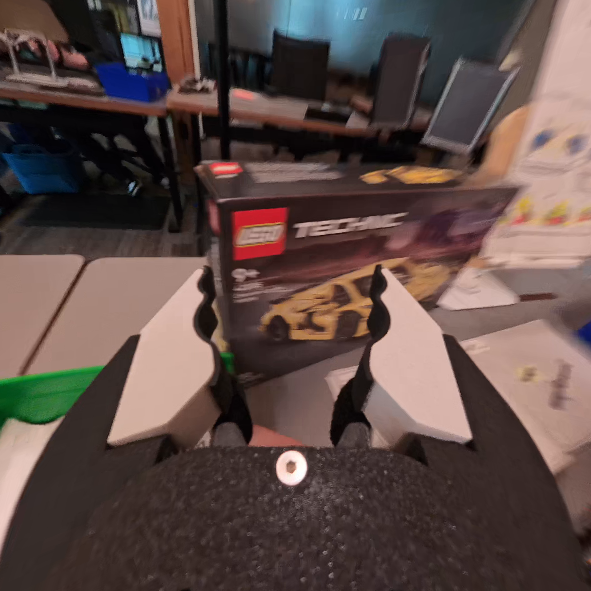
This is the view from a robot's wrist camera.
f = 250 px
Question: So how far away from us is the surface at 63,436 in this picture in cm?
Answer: 5.8 centimetres

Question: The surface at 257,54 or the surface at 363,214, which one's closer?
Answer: the surface at 363,214

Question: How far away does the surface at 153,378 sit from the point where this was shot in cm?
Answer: 7.2 centimetres

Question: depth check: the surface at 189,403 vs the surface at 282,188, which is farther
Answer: the surface at 282,188

